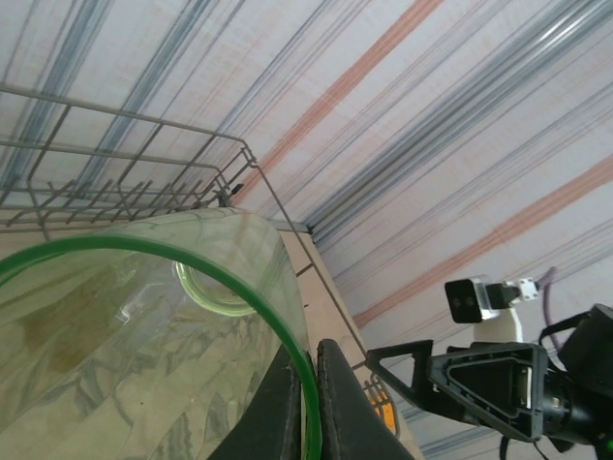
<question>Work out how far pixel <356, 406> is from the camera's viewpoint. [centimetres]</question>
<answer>About 6.4 centimetres from the camera.</answer>
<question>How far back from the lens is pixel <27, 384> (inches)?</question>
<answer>Roughly 4.3 inches.</answer>
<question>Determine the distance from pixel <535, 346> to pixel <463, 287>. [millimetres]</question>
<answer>It's about 87 millimetres.</answer>
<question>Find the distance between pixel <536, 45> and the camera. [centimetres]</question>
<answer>The camera is 68.6 centimetres from pixel <536, 45>.</answer>
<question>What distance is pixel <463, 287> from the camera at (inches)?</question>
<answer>It's about 13.9 inches away.</answer>
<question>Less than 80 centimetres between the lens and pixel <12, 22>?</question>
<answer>Yes</answer>
